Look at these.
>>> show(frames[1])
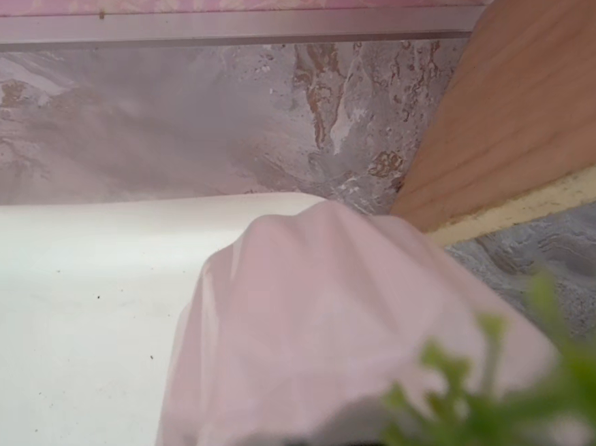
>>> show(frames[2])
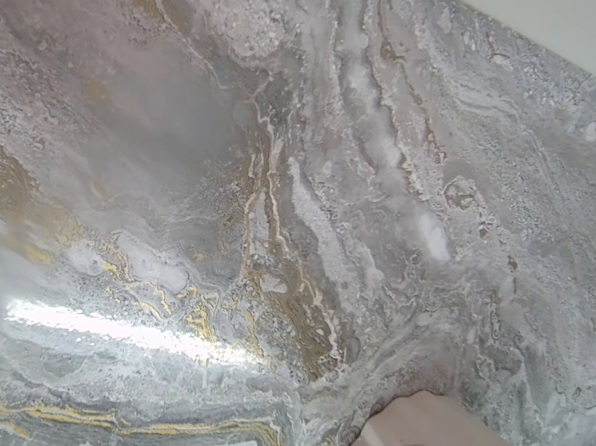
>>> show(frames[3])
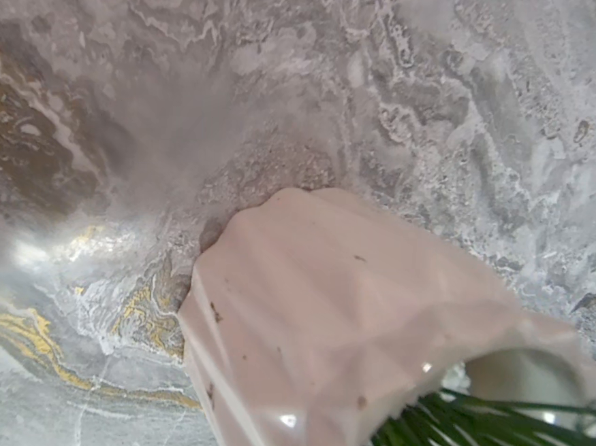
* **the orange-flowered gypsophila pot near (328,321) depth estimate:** 11.0 centimetres
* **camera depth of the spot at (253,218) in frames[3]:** 15.0 centimetres
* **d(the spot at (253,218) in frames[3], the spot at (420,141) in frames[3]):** 7.3 centimetres
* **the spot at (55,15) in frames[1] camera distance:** 30.2 centimetres
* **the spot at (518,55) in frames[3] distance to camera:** 19.6 centimetres
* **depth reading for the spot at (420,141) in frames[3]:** 18.6 centimetres
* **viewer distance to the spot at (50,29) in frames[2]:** 15.2 centimetres
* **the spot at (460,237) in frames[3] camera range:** 21.6 centimetres
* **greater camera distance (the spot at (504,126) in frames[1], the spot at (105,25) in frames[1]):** the spot at (105,25) in frames[1]
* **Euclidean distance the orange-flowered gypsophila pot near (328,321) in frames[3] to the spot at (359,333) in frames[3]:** 0.8 centimetres
